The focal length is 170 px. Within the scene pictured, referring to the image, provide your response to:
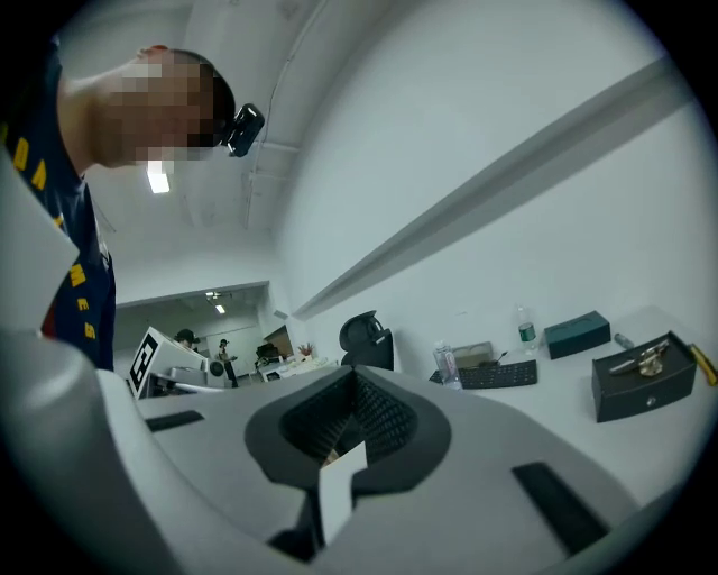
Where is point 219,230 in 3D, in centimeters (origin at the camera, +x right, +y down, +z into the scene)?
(-227.9, -87.1, 229.9)

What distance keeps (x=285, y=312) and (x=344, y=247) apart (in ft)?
6.223

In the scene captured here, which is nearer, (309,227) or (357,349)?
(357,349)

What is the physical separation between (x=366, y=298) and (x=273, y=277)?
6.614ft

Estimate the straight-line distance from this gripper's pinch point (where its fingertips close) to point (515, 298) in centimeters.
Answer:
82.6

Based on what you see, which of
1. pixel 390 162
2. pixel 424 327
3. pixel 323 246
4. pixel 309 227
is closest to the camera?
pixel 390 162

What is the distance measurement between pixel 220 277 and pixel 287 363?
69.55 inches

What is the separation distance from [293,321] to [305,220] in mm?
1654

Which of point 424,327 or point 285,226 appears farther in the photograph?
point 285,226

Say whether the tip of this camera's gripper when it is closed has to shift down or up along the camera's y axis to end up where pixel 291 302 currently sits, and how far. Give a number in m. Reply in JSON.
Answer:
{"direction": "down", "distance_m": 0.235}

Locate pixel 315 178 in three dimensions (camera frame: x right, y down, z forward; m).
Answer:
(-0.375, -0.954, 1.377)

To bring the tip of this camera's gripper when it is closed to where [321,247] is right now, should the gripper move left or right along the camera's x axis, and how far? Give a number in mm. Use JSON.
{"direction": "left", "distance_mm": 308}

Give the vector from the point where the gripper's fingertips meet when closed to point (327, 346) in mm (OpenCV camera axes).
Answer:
(-371, 736, 1934)

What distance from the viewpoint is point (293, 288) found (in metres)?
2.241

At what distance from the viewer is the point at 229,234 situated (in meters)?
2.397

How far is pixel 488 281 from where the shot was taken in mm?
658

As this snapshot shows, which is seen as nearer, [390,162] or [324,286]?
[390,162]

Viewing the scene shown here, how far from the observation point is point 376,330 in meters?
0.923

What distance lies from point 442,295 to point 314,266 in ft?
3.859

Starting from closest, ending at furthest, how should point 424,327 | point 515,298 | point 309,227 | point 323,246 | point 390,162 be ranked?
point 515,298 → point 390,162 → point 424,327 → point 323,246 → point 309,227

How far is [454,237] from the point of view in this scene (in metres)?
0.750

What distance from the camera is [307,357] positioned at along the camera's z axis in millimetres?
2222

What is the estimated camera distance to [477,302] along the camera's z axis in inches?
27.89

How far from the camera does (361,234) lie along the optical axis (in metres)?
1.038

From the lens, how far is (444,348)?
49.4 cm

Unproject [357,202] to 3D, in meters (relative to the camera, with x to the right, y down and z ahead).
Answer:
(0.001, -0.514, 1.025)

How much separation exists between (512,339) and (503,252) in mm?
393
